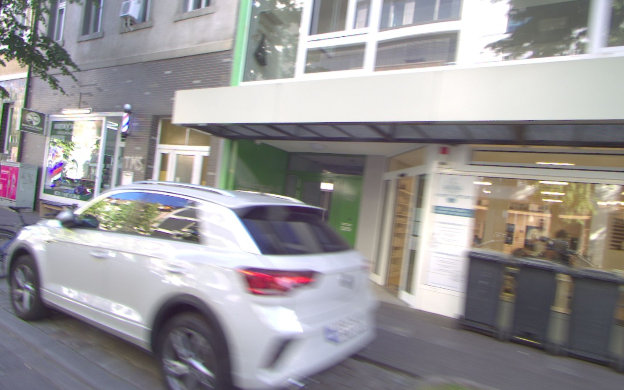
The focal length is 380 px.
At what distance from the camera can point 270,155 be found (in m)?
9.26

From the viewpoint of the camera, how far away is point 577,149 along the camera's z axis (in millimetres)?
5179

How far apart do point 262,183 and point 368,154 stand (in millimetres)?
2551

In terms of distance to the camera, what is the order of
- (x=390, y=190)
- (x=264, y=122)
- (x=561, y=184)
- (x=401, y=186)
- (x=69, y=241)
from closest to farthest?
(x=69, y=241), (x=561, y=184), (x=264, y=122), (x=390, y=190), (x=401, y=186)

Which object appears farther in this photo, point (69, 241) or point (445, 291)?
point (445, 291)

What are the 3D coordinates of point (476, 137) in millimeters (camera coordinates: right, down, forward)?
(2381, -805, 5523)

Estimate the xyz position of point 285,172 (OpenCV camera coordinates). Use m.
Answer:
(-0.66, -0.54, 9.79)

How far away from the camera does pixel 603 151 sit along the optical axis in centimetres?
501

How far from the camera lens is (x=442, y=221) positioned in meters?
5.90

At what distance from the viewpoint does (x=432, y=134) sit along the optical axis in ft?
19.4

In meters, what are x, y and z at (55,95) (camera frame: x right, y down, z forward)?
(-8.45, -3.13, 12.99)

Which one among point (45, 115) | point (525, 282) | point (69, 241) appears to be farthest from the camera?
point (45, 115)

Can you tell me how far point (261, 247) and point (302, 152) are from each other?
6.95 m

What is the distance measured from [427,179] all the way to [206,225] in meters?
4.51

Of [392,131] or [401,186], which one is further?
[401,186]

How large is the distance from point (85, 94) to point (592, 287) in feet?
43.3

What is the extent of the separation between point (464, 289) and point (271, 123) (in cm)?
379

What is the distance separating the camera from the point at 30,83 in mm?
13995

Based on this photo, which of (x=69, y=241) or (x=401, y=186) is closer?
(x=69, y=241)

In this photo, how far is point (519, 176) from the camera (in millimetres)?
5379

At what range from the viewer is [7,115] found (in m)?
14.8

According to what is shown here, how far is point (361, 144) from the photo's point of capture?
7.50 m

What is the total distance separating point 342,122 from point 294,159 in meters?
4.93
